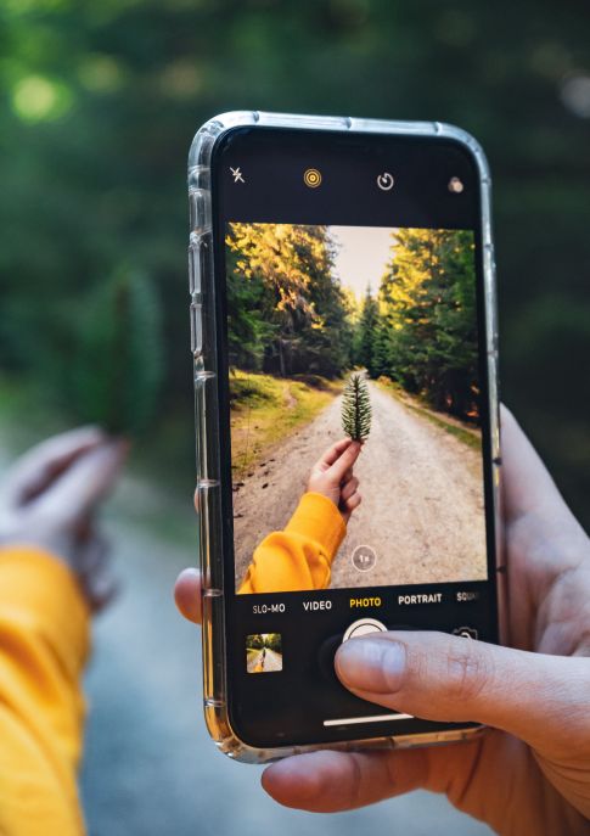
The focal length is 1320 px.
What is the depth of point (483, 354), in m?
0.327
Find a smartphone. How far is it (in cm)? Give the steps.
Position in the image: (340, 414)
Opposite edges: (330, 745), (349, 122)
Size in pixels = √((349 - 330)² + (745 - 122)²) = 623 px
Real size ≈ 14.6 cm
Distance from the camera = focal length × real size / size in pixels = 1320 × 14.6 / 623 = 30.9 cm
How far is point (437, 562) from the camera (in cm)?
31.9
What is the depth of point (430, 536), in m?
0.318
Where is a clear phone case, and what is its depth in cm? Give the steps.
Position in the image: (208, 403)
Opposite edges: (252, 758), (305, 116)
Size in pixels = √((305 - 252)² + (758 - 116)²) = 644 px
Real size ≈ 14.7 cm
Distance from the camera = focal length × real size / size in pixels = 1320 × 14.7 / 644 = 30.1 cm
